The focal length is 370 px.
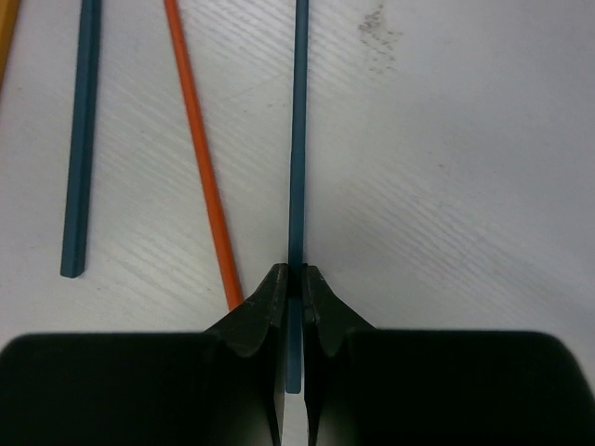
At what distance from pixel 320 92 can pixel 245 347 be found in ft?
0.332

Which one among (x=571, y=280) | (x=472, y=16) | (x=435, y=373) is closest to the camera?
(x=435, y=373)

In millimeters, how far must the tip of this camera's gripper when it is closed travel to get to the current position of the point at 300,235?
15

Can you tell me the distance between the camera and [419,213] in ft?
0.481

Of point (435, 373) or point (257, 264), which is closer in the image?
point (435, 373)

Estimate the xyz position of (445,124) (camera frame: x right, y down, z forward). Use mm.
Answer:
(58, -37, 139)

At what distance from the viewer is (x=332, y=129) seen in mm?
140

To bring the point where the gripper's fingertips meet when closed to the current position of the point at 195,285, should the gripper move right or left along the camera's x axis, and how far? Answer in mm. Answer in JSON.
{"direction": "left", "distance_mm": 42}

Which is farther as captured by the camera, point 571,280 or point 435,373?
point 571,280

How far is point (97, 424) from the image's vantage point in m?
0.029

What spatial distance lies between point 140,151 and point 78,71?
36 mm

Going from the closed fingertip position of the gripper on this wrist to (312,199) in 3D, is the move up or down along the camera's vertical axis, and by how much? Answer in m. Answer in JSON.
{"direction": "up", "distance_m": 0.030}

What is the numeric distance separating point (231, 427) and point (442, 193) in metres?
0.121

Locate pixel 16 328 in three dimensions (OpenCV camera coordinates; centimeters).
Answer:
(-12.4, 4.8, 16.1)

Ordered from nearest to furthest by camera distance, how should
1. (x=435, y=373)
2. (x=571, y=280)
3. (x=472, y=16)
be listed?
(x=435, y=373), (x=472, y=16), (x=571, y=280)

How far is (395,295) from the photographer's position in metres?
0.154

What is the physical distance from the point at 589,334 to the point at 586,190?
0.063 meters

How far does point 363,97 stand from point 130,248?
112mm

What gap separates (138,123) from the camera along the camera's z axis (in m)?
0.141

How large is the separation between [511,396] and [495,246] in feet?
0.444

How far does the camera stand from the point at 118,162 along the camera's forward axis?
144 mm

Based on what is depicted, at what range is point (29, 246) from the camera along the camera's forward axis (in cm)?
15.3

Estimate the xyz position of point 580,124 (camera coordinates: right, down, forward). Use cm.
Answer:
(10.9, -3.7, 13.8)

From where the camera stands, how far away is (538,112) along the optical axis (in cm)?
13.7

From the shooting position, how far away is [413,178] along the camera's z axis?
0.144 metres

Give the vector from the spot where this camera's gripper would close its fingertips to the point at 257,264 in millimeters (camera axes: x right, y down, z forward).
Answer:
(-15, -3, 3)
